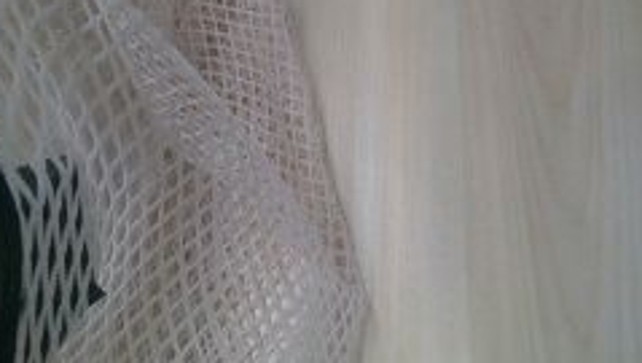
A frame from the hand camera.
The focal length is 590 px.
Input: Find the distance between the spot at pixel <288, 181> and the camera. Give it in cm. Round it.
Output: 22 cm, roughly.
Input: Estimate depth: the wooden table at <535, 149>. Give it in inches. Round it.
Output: Around 8 in.
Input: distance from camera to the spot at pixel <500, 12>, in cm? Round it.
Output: Its depth is about 23 cm.
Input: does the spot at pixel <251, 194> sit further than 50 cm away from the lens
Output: no
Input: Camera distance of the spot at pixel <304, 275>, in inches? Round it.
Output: Maybe 8 in.
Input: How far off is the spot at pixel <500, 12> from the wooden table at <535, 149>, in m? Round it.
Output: Approximately 0.06 m.
